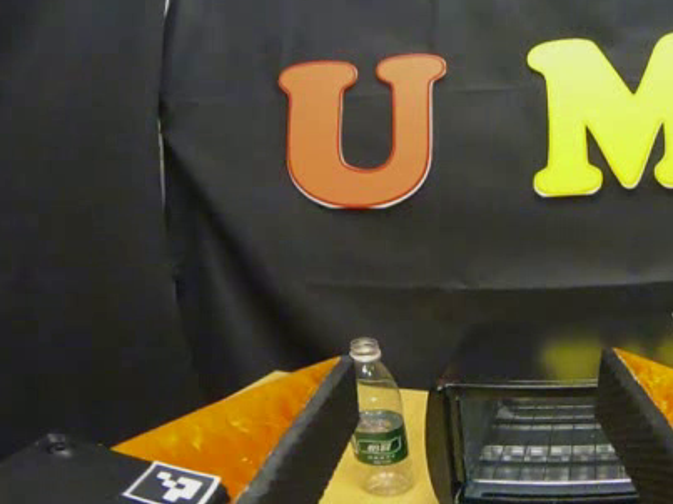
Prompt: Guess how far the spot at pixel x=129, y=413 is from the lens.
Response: Approx. 92 centimetres

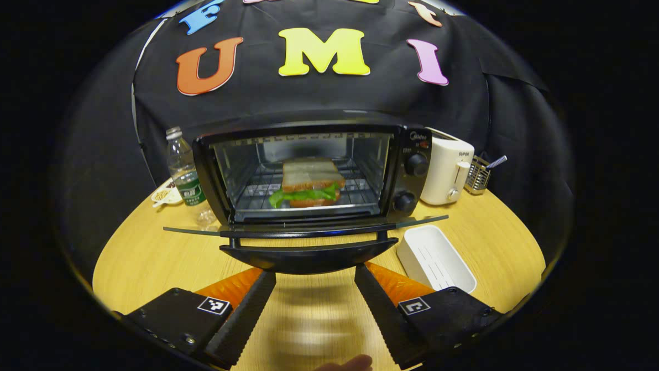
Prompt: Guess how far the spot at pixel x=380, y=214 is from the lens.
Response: Approx. 25 centimetres

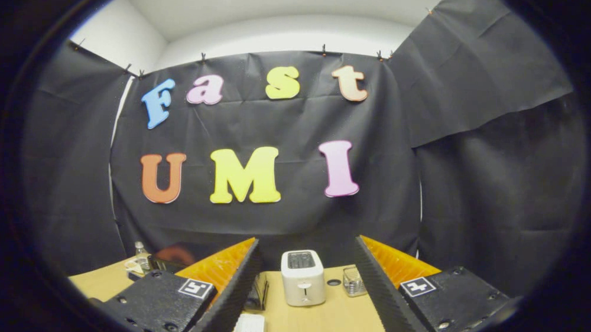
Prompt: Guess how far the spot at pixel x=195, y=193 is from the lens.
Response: Approx. 85 centimetres

